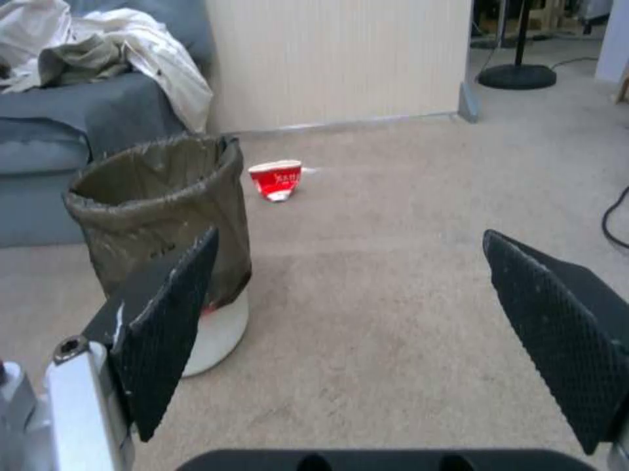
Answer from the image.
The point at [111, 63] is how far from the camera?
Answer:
103.8 cm
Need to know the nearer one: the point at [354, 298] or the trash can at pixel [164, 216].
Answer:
The trash can at pixel [164, 216]
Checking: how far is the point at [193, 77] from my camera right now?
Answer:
115.6 cm
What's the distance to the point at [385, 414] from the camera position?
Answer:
43.9 cm
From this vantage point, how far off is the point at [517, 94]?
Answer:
158.8 cm
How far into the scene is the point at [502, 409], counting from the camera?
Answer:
42.8 cm
